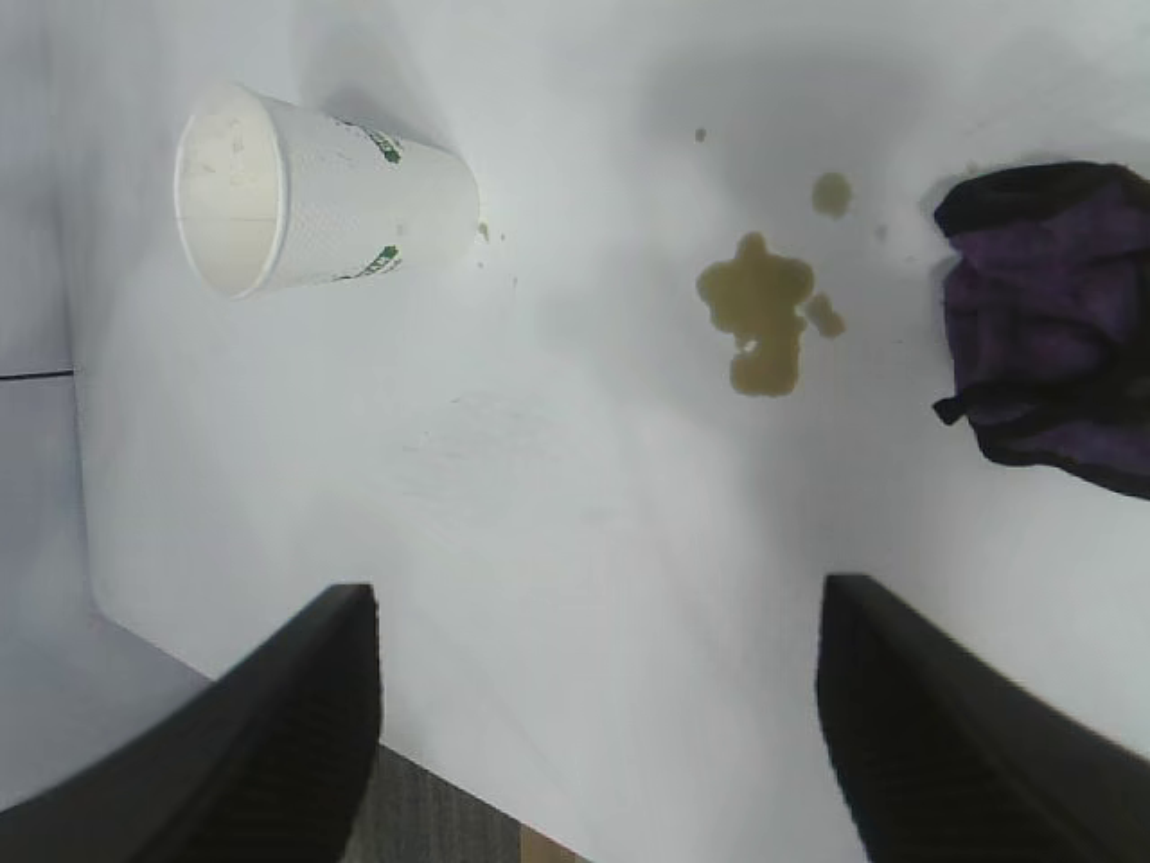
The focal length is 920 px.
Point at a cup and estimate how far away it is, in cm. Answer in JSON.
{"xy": [293, 196], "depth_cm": 35.2}
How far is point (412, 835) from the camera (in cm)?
185.2
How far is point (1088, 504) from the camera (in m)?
0.282
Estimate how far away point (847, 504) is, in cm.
33.4
